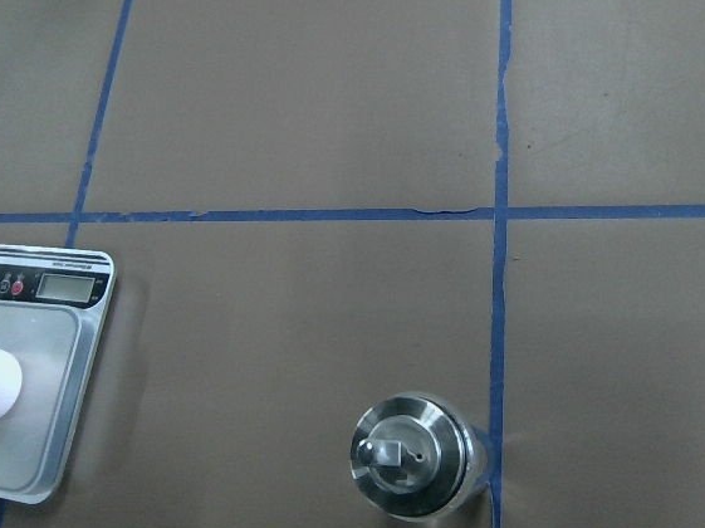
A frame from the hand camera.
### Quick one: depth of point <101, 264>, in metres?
0.507m

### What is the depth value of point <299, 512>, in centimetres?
42.4cm

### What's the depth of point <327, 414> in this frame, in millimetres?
440mm

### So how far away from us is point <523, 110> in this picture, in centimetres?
47.1cm

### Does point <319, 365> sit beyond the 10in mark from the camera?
yes

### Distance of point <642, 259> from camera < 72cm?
yes

